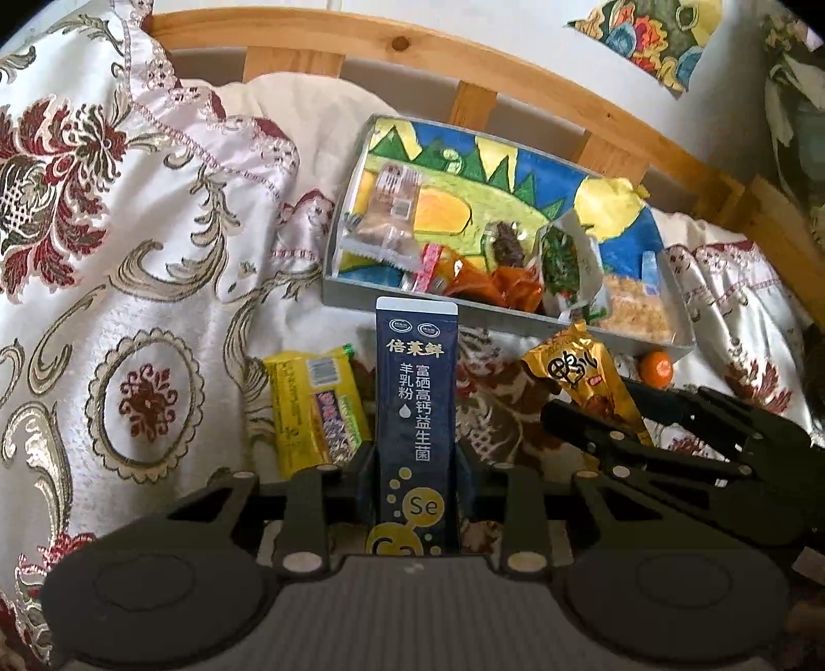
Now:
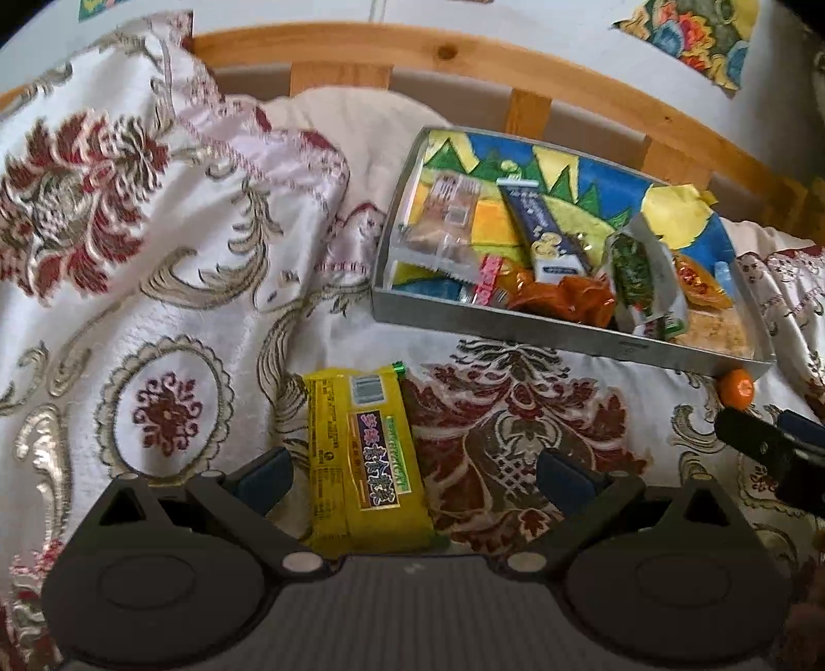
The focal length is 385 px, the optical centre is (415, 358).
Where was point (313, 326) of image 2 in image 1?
[268, 312]
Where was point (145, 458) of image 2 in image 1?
[133, 446]
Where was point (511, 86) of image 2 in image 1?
[459, 79]
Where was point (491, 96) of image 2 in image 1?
[438, 87]
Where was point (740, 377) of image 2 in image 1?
[659, 358]
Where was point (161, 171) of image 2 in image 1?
[120, 159]
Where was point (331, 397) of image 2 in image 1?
[291, 378]
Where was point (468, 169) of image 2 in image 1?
[411, 157]
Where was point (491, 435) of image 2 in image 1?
hidden
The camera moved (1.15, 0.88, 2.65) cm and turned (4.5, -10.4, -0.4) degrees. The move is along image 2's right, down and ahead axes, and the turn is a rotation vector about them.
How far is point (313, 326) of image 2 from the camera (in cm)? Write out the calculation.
In image 1: (268, 312)
Lens distortion: too large to triangulate
Depth: about 24.3 cm
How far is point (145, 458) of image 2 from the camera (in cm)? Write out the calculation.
In image 1: (133, 446)
Lens distortion: too large to triangulate
Depth: about 12.8 cm
